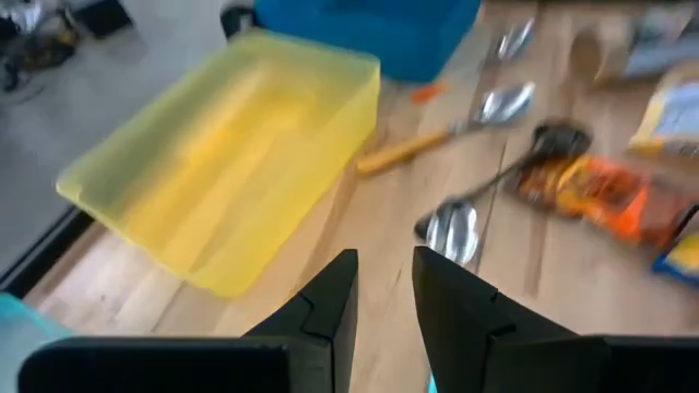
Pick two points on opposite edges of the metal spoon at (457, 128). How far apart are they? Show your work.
Actual size: about 18.8 cm
Edges: (365, 174), (534, 90)
Size in the image = sqrt((534 - 365)^2 + (174 - 90)^2) = 189 px
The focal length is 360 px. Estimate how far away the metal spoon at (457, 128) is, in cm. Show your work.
Depth = focal length * actual size / size in the image = 360 * 18.8 / 189 = 35.8 cm
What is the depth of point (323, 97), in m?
0.41
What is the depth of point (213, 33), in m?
2.38
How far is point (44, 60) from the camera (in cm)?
237.4
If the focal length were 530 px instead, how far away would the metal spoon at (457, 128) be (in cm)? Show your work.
Depth = focal length * actual size / size in the image = 530 * 18.8 / 189 = 52.7 cm
